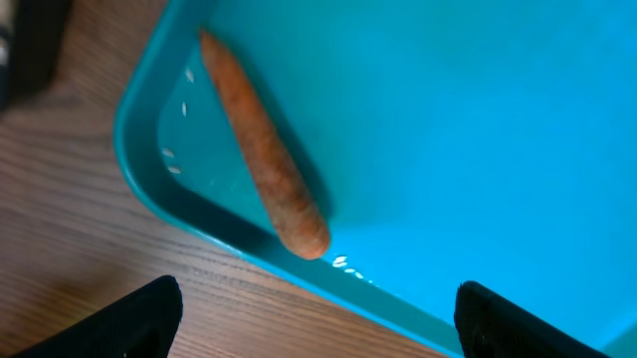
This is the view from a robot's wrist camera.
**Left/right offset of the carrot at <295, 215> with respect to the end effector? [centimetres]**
Left by 1cm.

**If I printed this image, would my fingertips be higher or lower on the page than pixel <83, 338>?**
Higher.

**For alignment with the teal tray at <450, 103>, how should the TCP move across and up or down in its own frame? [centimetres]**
Right by 7cm, up by 3cm.

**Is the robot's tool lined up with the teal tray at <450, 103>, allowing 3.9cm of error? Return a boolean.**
False

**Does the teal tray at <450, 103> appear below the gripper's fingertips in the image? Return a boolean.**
False.

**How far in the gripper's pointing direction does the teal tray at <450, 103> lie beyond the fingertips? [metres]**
Approximately 0.10m.

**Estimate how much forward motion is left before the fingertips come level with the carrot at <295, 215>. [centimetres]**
Approximately 7cm.

